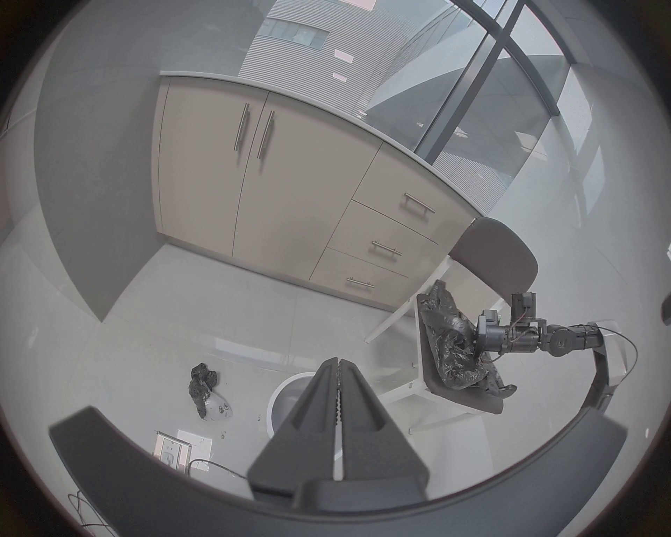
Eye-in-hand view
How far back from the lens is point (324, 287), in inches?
38.8 inches
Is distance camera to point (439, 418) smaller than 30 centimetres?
Nope
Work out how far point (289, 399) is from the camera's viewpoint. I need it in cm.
54.7 centimetres
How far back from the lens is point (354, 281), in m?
0.872 metres
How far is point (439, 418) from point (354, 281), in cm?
88.0 centimetres
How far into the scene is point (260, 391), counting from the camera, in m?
0.535 metres
